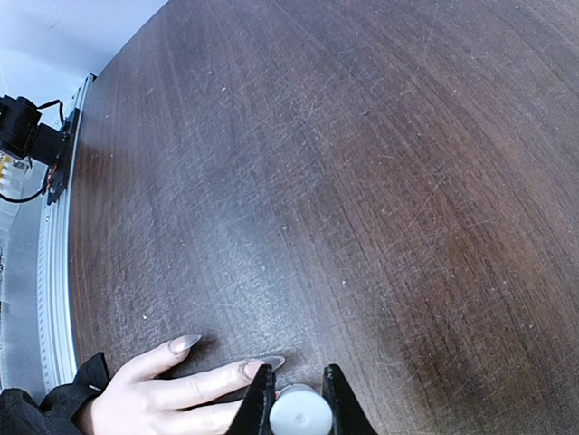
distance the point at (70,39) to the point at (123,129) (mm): 363
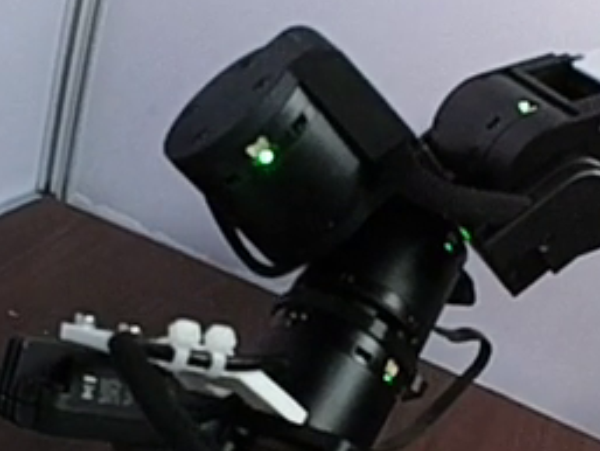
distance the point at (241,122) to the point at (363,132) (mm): 44
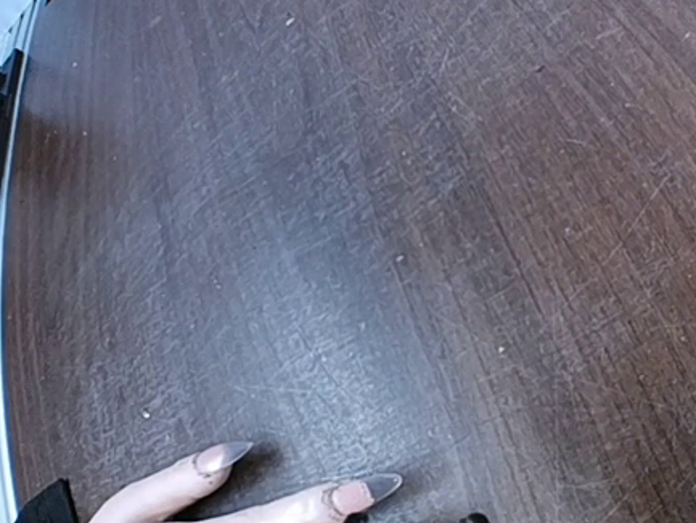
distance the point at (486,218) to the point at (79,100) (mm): 332
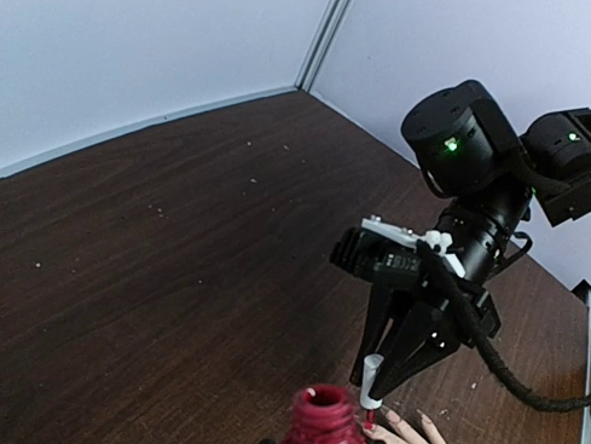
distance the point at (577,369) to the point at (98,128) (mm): 748
